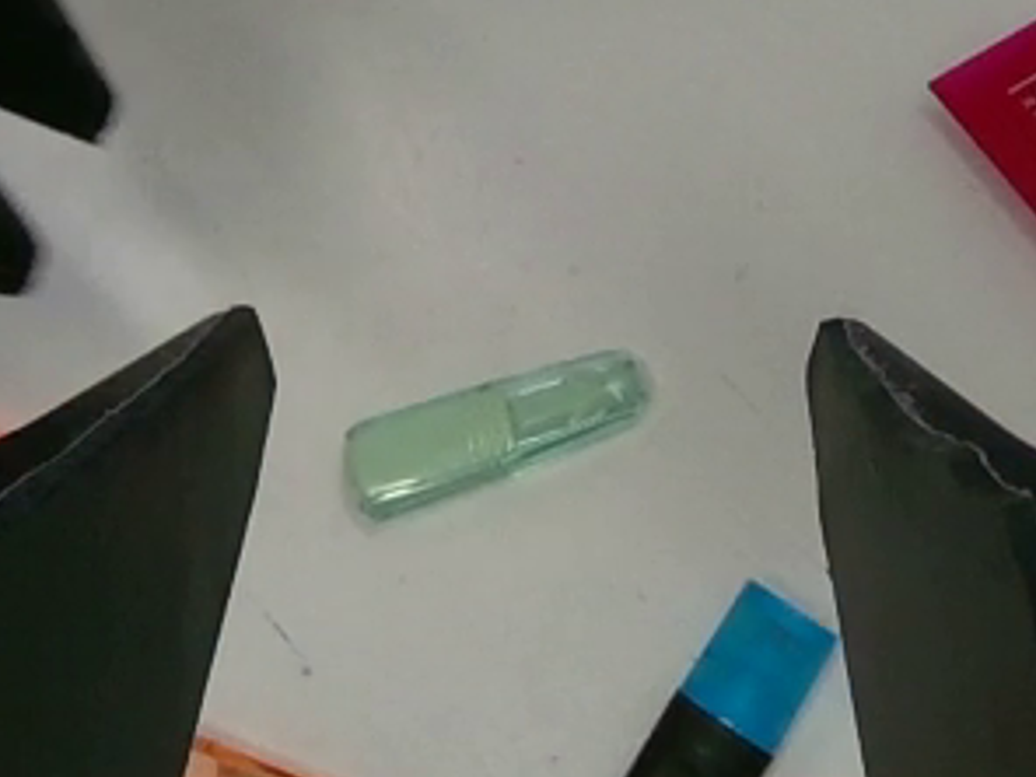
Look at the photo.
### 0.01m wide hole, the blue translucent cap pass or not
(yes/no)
no

